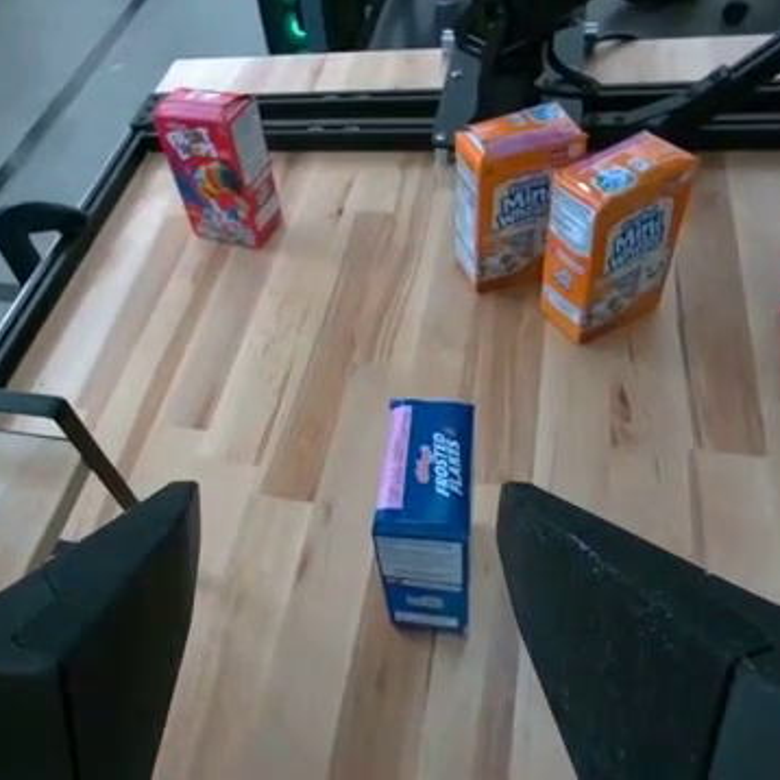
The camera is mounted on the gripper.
If this image were projected onto a see-through screen, is the orange cereal box located at (622, 192) on the right or left for viewers behind the screen?
left

If the orange cereal box located at (622, 192) were slid sideways to the farther side edge of the photo, which edge would it reach, left or right?
left

